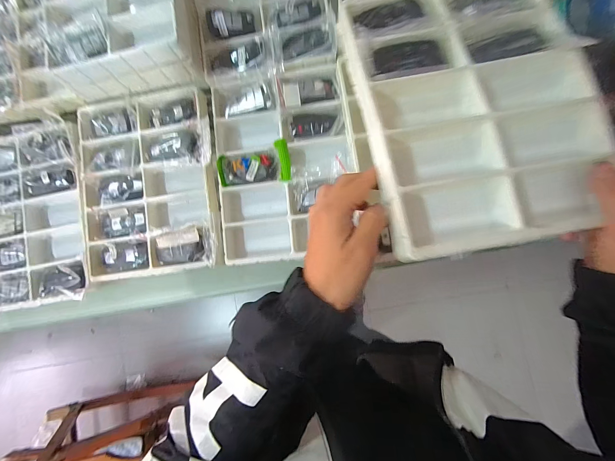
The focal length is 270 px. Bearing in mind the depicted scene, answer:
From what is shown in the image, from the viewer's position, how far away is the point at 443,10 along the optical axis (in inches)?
9.21

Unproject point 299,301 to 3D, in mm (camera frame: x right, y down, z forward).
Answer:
(-6, 52, 194)

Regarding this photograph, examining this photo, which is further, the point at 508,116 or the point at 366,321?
the point at 366,321

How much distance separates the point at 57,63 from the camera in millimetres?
323

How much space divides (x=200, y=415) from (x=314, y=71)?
0.380 metres

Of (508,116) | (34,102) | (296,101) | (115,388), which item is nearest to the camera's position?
(508,116)

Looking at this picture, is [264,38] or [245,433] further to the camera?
[264,38]

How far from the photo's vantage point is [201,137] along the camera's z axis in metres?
0.341

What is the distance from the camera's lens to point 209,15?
0.342 meters

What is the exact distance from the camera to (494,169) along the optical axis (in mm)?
207

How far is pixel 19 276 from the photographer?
1.185ft

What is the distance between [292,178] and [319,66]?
14.7 centimetres

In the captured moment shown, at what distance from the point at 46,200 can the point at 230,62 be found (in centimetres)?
32.5

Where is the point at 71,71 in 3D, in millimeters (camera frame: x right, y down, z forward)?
(-286, -193, 323)

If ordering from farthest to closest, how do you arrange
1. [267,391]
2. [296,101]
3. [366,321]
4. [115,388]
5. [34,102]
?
[115,388], [366,321], [34,102], [296,101], [267,391]

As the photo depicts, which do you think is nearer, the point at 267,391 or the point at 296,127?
the point at 267,391

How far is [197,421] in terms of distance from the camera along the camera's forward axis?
0.202 meters

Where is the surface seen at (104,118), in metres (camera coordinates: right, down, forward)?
(-0.278, -0.154, 0.366)

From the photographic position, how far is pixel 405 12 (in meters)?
0.238

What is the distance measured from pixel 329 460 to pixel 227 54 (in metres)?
0.449

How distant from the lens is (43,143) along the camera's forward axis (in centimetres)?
36.1

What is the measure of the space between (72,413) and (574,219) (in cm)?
167.2

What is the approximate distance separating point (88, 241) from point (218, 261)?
18.2 cm
